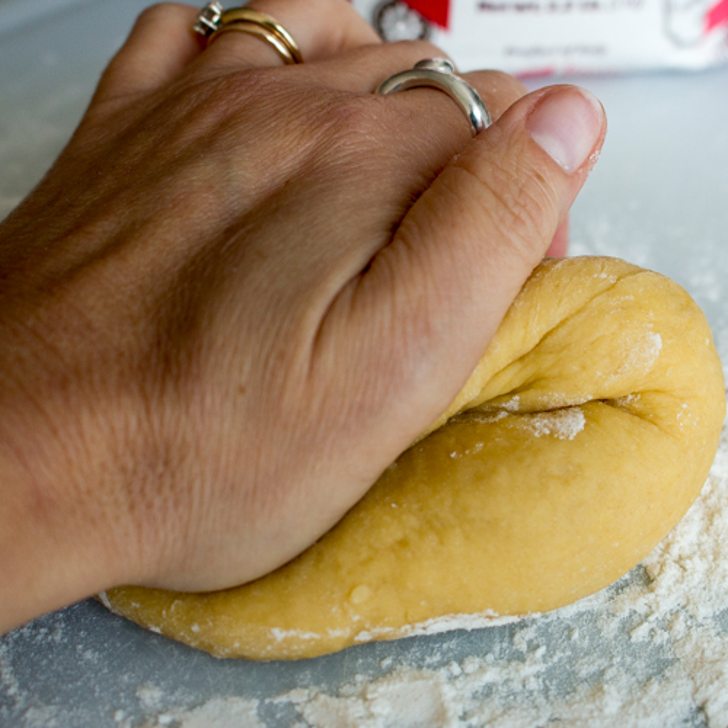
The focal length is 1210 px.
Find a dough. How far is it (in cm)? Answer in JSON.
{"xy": [503, 481], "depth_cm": 23.6}
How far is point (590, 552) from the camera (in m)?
0.236
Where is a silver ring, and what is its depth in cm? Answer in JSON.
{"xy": [444, 83], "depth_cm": 26.8}
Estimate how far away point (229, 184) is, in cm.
24.1
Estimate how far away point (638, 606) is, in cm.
25.1
